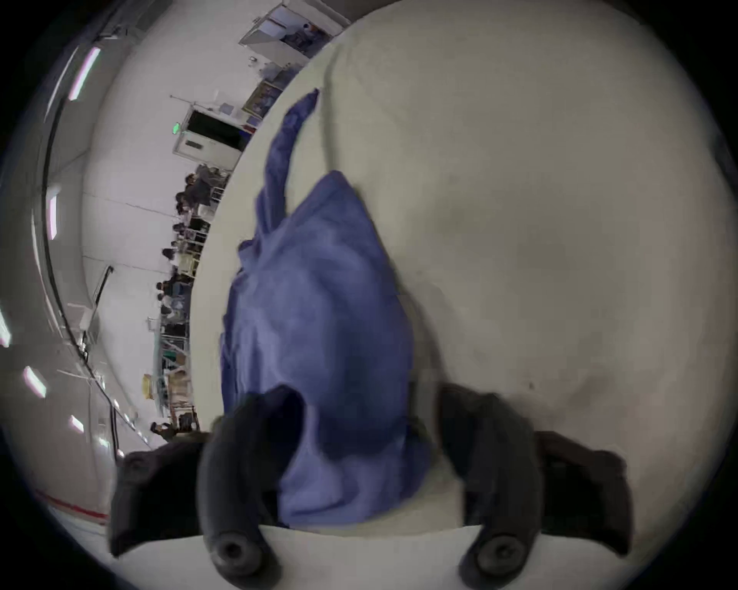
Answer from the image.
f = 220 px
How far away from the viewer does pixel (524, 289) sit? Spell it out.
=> ten centimetres
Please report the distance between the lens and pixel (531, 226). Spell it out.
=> ten centimetres
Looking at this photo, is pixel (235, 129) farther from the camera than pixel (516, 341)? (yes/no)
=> yes
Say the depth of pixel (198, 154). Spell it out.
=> four hundred seven centimetres
